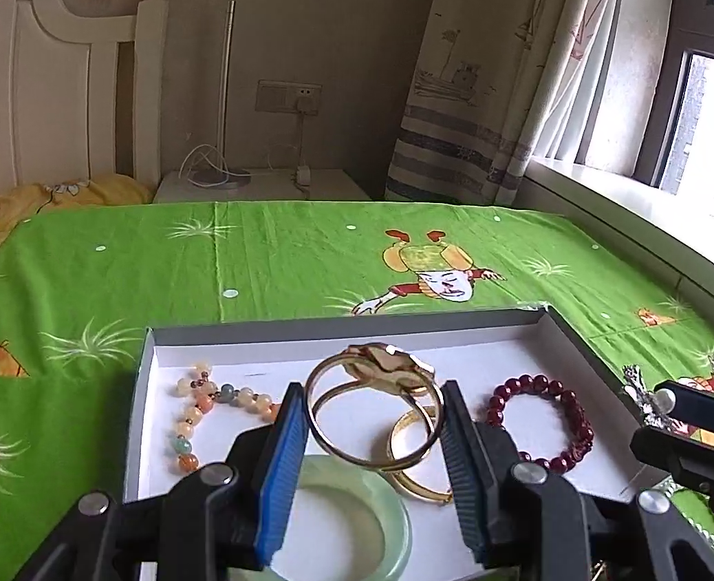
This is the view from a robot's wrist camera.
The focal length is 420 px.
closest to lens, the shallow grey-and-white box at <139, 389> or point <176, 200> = the shallow grey-and-white box at <139, 389>
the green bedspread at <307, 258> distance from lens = 40 centimeters
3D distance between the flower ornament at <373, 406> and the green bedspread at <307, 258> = 19 centimeters
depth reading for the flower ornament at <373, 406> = 25 centimeters
